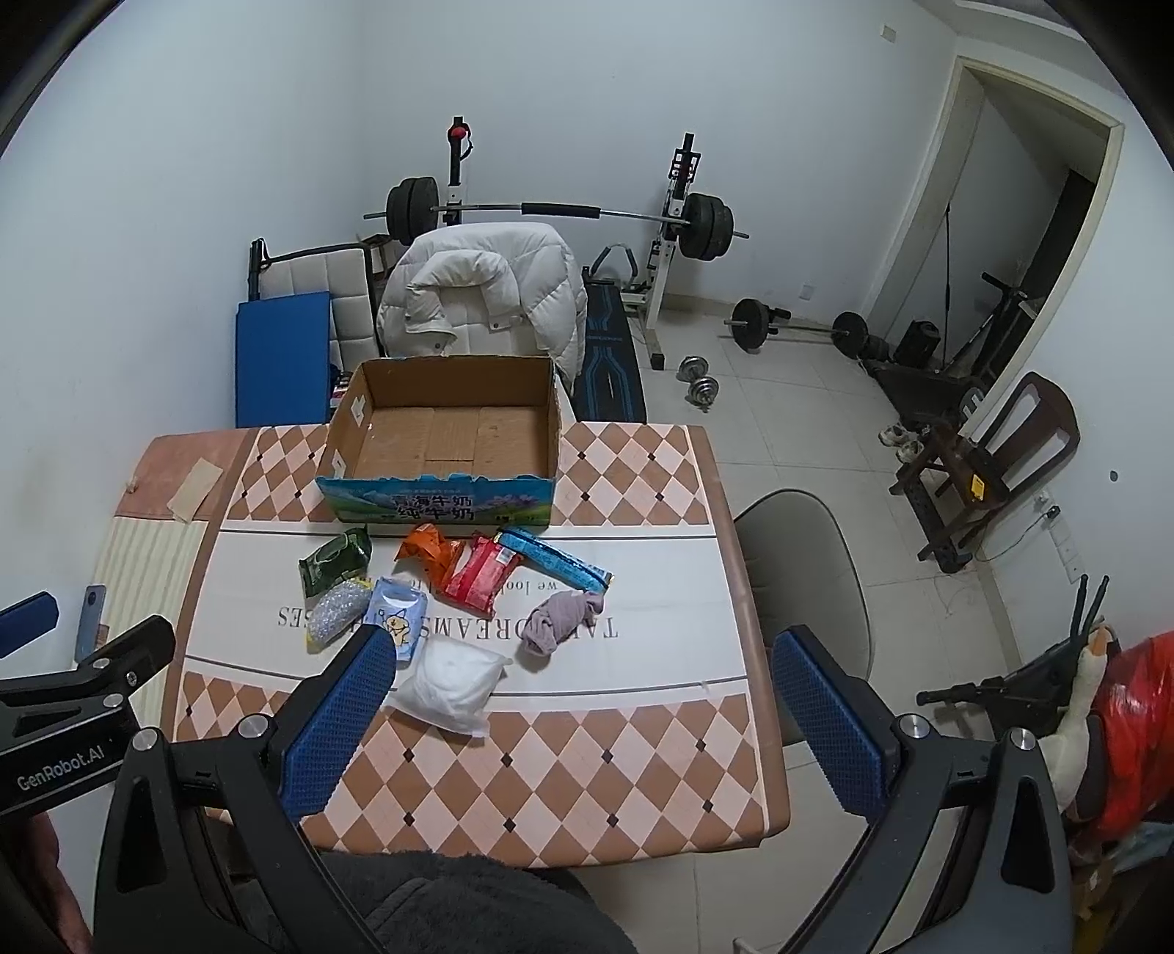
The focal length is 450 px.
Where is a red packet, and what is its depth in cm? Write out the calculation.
Location: (483, 574)
Endpoints: (464, 605), (497, 543)
Apparent span = √((497 − 464)² + (605 − 543)²) = 70 px
Real span ≈ 9.7 cm
Depth = focal length × real span ÷ apparent span = 450 × 9.7 ÷ 70 = 62.4 cm
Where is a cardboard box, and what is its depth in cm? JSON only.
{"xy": [454, 439], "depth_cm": 73.4}
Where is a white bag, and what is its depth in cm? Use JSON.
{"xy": [450, 680], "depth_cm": 47.3}
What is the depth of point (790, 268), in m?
2.153
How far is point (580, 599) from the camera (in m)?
0.593
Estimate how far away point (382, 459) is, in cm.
69.3
